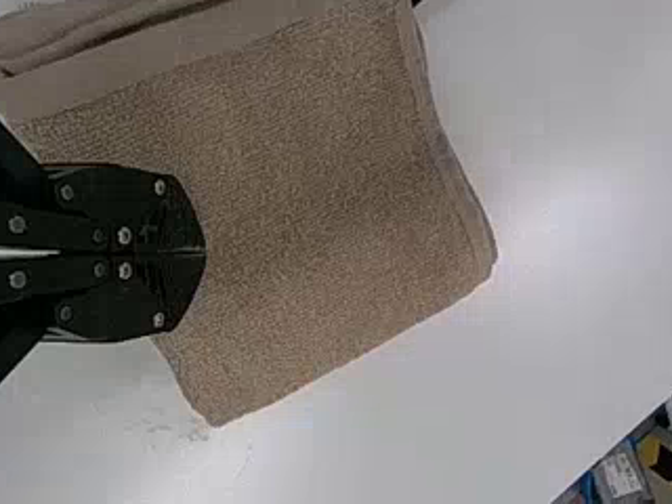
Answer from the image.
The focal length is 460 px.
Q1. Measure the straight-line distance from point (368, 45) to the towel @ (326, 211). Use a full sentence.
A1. Between point (368, 45) and the towel @ (326, 211), the distance is 8.0 centimetres.

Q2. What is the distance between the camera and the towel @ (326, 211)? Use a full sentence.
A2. From where the picture was taken, the towel @ (326, 211) is about 22.7 centimetres away.

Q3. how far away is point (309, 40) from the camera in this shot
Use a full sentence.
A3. Point (309, 40) appears at a camera distance of 20.1 centimetres.

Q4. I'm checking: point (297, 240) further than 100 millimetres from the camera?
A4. yes

